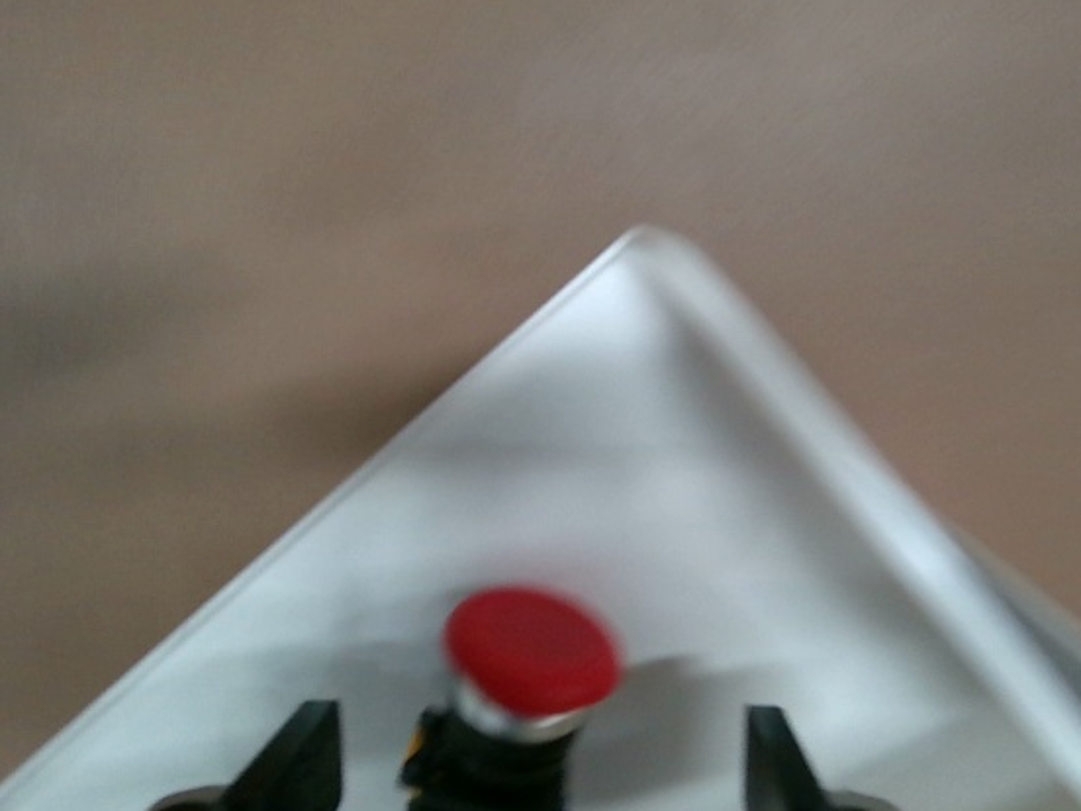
The red button — how wide is it in reality in centimeters? Round it.
5 cm.
Depth of the red button from the viewer in centimeters? Round it.
20 cm.
